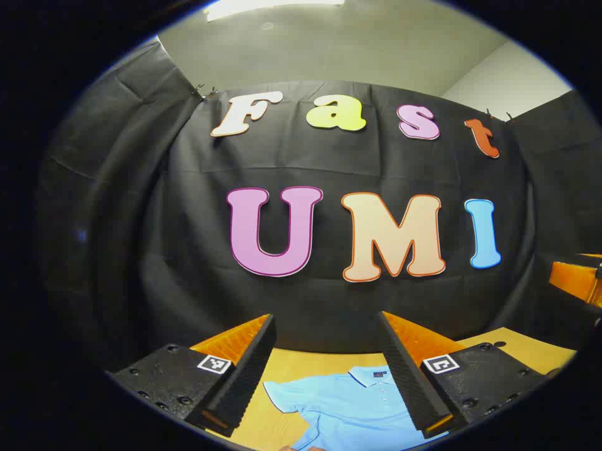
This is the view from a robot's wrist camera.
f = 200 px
> what depth is the spot at (292, 321) at
[inches]
21.7 in
> is the spot at (288, 224) more distant from the lens than the spot at (241, 334)
Yes
> Estimate the distance that separates the spot at (311, 316) and the spot at (478, 260). [inches]
22.8 in
